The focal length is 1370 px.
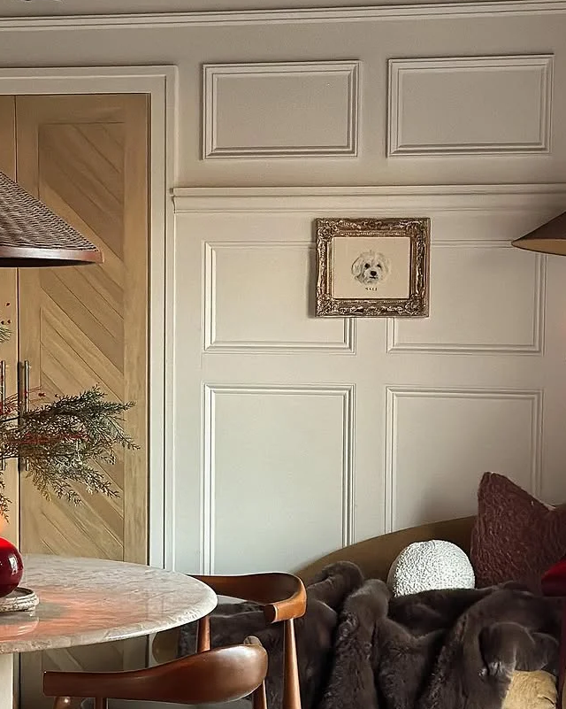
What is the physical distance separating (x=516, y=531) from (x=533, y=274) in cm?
94

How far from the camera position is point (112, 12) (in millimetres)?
5157

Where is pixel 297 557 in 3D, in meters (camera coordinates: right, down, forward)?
(0.05, 0.75, 5.04)

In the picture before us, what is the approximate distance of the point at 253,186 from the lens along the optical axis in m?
5.05

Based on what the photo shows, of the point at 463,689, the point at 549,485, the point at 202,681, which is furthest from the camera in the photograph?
the point at 549,485

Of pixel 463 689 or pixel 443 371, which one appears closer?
pixel 463 689

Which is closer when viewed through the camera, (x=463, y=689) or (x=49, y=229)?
(x=49, y=229)

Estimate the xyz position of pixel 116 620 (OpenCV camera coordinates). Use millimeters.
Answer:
(-316, 505, 2587)

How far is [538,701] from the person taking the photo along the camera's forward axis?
3932 millimetres

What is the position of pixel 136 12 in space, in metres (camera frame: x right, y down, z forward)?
(-0.55, -1.27, 5.14)

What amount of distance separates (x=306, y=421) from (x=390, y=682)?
130 cm

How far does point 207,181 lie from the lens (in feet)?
16.7

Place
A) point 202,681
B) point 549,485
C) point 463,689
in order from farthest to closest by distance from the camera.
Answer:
point 549,485 → point 463,689 → point 202,681

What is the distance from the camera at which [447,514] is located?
4915 millimetres

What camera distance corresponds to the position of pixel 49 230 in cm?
258

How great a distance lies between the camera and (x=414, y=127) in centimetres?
493

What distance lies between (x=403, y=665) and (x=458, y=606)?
0.31m

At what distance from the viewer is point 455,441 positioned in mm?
4909

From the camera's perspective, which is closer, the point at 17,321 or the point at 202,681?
the point at 202,681

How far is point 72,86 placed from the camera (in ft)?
16.9

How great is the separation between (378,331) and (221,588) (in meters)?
1.84

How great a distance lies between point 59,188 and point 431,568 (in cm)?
202

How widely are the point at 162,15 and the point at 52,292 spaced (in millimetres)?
1109
